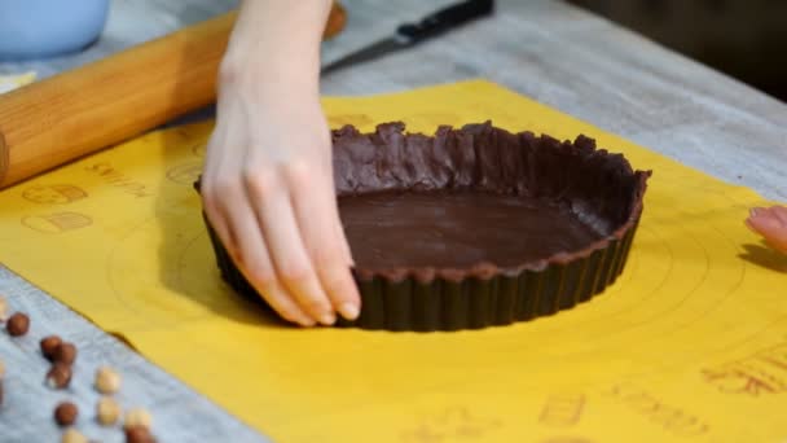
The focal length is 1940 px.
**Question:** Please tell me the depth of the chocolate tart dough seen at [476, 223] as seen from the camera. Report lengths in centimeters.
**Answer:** 101.9

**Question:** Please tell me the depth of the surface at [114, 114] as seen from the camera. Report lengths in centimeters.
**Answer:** 116.9

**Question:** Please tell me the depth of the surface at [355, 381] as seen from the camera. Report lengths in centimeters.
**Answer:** 91.9

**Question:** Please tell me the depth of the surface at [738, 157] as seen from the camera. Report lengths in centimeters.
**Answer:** 118.5

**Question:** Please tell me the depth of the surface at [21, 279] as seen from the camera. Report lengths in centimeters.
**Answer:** 102.0

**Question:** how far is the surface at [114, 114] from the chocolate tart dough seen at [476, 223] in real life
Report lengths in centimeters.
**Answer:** 26.8

